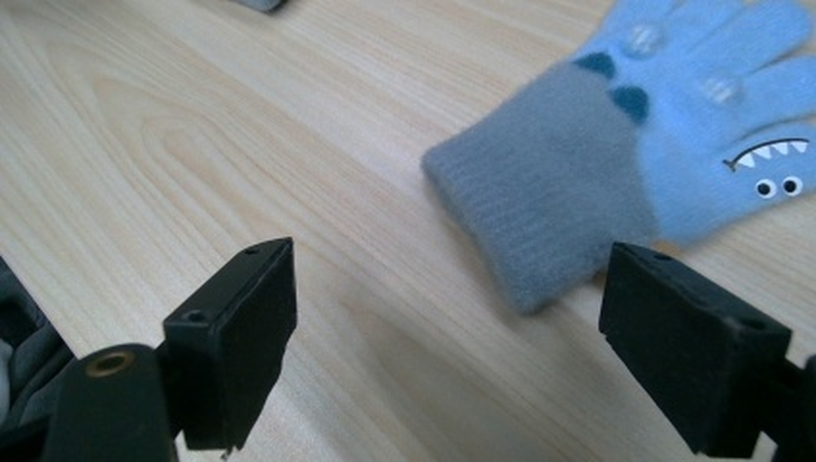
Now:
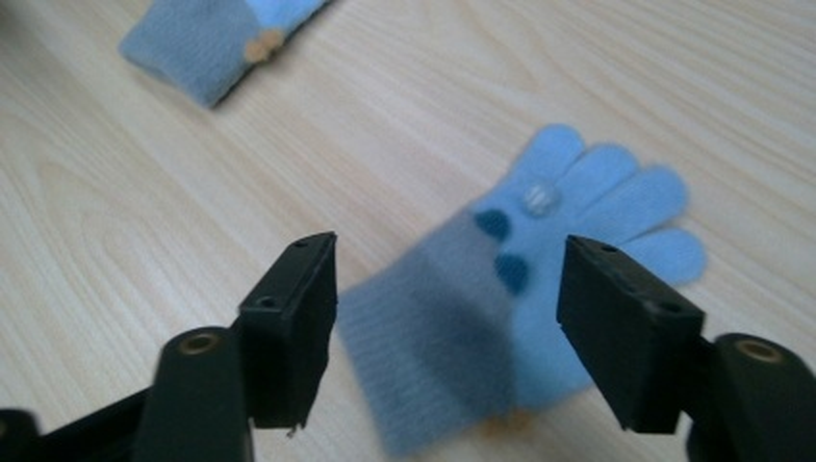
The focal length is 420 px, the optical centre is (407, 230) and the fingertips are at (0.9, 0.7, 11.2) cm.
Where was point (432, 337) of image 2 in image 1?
[550, 170]
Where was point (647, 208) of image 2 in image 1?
[769, 36]
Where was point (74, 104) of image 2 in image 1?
[128, 27]
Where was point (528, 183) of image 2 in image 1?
[627, 29]
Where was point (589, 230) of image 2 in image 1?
[706, 62]
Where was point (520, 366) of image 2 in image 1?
[656, 197]
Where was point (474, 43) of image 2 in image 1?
out of view
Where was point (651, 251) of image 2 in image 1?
[783, 76]
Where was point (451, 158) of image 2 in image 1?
[533, 29]
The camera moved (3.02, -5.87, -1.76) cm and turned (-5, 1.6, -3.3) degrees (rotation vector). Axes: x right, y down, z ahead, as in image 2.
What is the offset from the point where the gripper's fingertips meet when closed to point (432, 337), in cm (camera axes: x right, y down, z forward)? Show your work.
Same point in image 1: (550, 170)
Lens distortion: small
Without the rotation = (550, 170) rotated by (5, -1.6, 3.3) degrees = (543, 141)
Parallax in y = 141 - 337 = -196 px
Pixels from centre = 141 - 230 = -89 px
Depth = (focal length × move down - pixels from centre × move ahead) / parallax = (420 × (-5.87) - (-89) × (-1.76)) / (-196) = (-2465.4 - 156.64) / (-196) = -2622.04 / (-196) = 13.4 cm
Right of the camera = (x - centre x) × depth / focal length = (432 - 407) × 13.4 / 420 = 0.8 cm
Down from the camera = (y - centre y) × depth / focal length = (337 - 230) × 13.4 / 420 = 3.4 cm
Offset = (right, down, depth) - fingertips = (0.8, 3.4, 13.4) - (0.9, 0.7, 11.2) = (-0.1, 2.7, 2.2) cm
Is that point where the fingertips would close? no
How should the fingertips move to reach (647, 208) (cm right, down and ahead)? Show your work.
Same point in image 1: (769, 36)
Lens distortion: small
Without the rotation = (769, 36) rotated by (5, -1.6, 3.3) degrees = (776, 17)
Parallax in y = 17 - 208 = -191 px
Pixels from centre = 17 - 230 = -213 px
Depth = (focal length × move down - pixels from centre × move ahead) / parallax = (420 × (-5.87) - (-213) × (-1.76)) / (-191) = (-2465.4 - 374.88) / (-191) = -2840.28 / (-191) = 14.9 cm
Right of the camera = (x - centre x) × depth / focal length = (647 - 407) × 14.9 / 420 = 8.5 cm
Down from the camera = (y - centre y) × depth / focal length = (208 - 230) × 14.9 / 420 = -0.8 cm
Offset = (right, down, depth) - fingertips = (8.5, -0.8, 14.9) - (0.9, 0.7, 11.2) = (7.6, -1.5, 3.7) cm
Is that point where the fingertips would close? no
